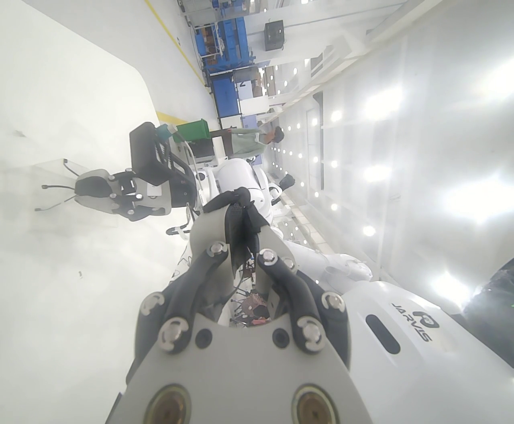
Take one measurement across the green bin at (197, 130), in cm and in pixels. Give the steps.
Actual span ≈ 37.4 cm
Opposite edges: (182, 134), (208, 128)
Apparent span = √((208 - 182)² + (134 - 128)²) = 27 px
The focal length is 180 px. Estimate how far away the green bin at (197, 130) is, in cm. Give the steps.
Depth = focal length × actual span / apparent span = 180 × 37.4 / 27 = 249.3 cm
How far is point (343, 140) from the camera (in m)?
5.441
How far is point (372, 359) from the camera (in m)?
0.308
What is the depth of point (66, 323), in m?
0.249
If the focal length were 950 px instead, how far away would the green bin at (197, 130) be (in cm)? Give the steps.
Depth = focal length × actual span / apparent span = 950 × 37.4 / 27 = 1315.9 cm
